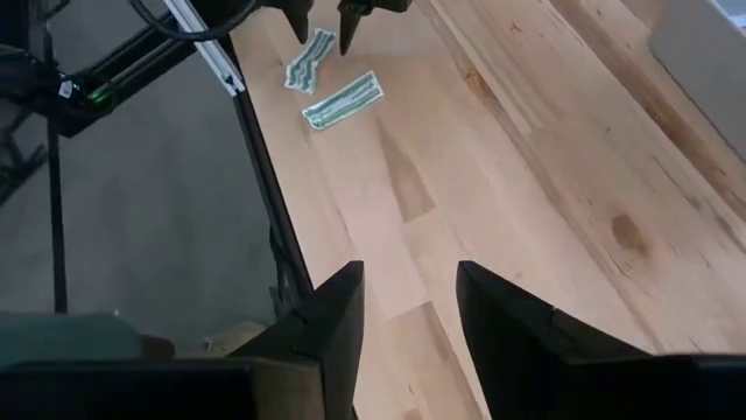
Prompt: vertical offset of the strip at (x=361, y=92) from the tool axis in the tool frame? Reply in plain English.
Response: About 3.2 cm up.

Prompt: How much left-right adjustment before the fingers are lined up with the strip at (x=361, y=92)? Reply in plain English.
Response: It comes to 3.0 cm left.

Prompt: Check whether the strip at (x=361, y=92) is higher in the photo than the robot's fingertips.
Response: Yes.

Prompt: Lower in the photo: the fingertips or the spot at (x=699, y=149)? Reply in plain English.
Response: In the photo, the fingertips appear lower than the spot at (x=699, y=149).

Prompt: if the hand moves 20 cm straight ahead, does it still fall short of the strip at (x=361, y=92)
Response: yes

